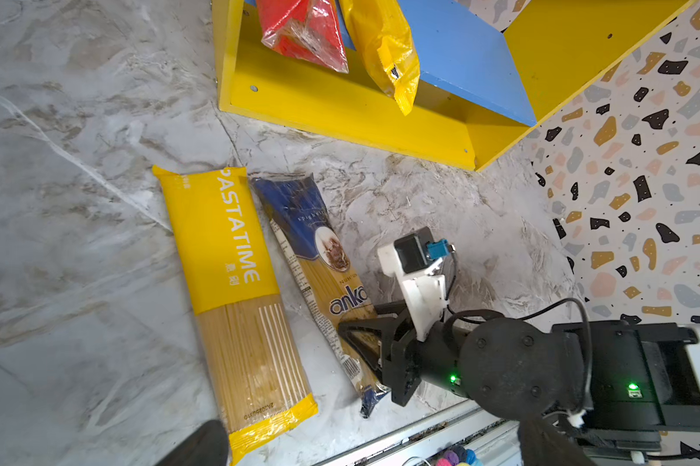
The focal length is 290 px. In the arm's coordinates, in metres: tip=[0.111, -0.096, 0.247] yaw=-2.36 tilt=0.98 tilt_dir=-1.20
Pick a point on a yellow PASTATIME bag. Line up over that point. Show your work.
Yellow PASTATIME bag: at (234, 289)
Where the gripper would land: (248, 417)
Error right in the image ~ -0.031 m
Error up in the image ~ 0.108 m
Image right, in the arm's axes = (cos(yaw), sin(yaw)) = (cos(-2.36), sin(-2.36)) = (-0.710, -0.704)
Image up, in the arm's axes = (-sin(yaw), cos(yaw)) = (0.704, -0.710)
Move = error right * image right + error up * image up = -0.031 * (-0.710, -0.704) + 0.108 * (0.704, -0.710) = (0.098, -0.055) m
Target = tip + move = (0.111, -0.096) + (0.098, -0.055) = (0.209, -0.151) m
Distance to move = sqrt(0.098**2 + (-0.055)**2) = 0.112 m
Lined up before the move (within 0.02 m)? 0.112 >= 0.02, so no
